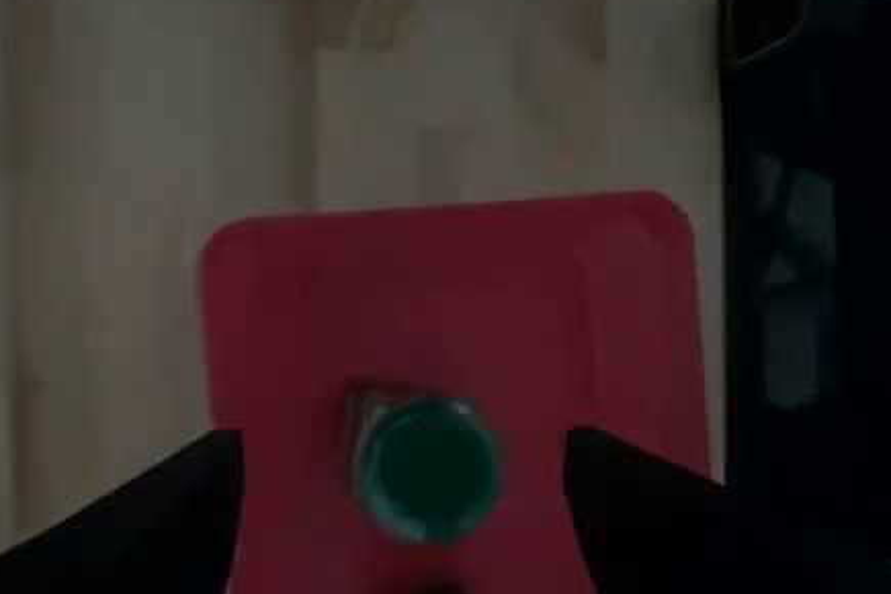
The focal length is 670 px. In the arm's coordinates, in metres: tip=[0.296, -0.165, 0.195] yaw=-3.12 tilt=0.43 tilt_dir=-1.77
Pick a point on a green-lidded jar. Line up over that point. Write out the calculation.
Green-lidded jar: at (429, 465)
Where the gripper would land: (329, 417)
Error right in the picture ≈ 0.025 m
Error up in the picture ≈ -0.012 m
Picture right, in the arm's axes = (cos(yaw), sin(yaw)) = (cos(-3.12), sin(-3.12)) = (-1.000, -0.022)
Picture up, in the arm's axes = (-sin(yaw), cos(yaw)) = (0.022, -1.000)
Move = error right · picture right + error up · picture up = 0.025 · (-1.000, -0.022) + (-0.012) · (0.022, -1.000) = (-0.025, 0.011) m
Goal = tip + move = (0.296, -0.165) + (-0.025, 0.011) = (0.271, -0.154) m
Length of the move = √((-0.025)² + 0.011²) = 0.027 m
Lined up to begin with (within 0.02 m)? 0.027 ≥ 0.02, so no
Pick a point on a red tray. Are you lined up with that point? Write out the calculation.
Red tray: at (302, 322)
Where the gripper would land: (329, 417)
Error right in the picture ≈ -0.013 m
Error up in the picture ≈ 0.044 m
Picture right, in the arm's axes = (cos(yaw), sin(yaw)) = (cos(-3.12), sin(-3.12)) = (-1.000, -0.022)
Picture up, in the arm's axes = (-sin(yaw), cos(yaw)) = (0.022, -1.000)
Move = error right · picture right + error up · picture up = -0.013 · (-1.000, -0.022) + 0.044 · (0.022, -1.000) = (0.014, -0.044) m
Goal = tip + move = (0.296, -0.165) + (0.014, -0.044) = (0.310, -0.209) m
Length of the move = √(0.014² + (-0.044)²) = 0.046 m
Lined up (within 0.02 m)? 0.046 ≥ 0.02, so no
